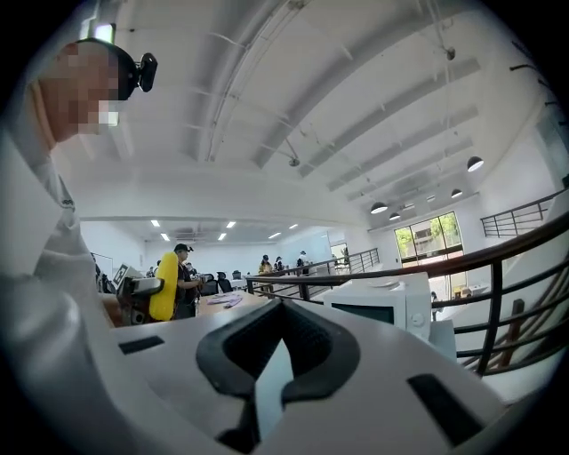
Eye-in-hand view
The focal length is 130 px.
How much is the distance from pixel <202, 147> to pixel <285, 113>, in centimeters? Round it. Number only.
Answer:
165
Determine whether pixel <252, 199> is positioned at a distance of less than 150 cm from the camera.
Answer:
No.
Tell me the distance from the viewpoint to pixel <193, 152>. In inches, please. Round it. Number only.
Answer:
86
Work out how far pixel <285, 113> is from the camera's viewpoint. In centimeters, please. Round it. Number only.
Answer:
197
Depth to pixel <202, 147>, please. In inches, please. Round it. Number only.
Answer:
78
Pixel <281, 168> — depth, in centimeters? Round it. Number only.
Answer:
350
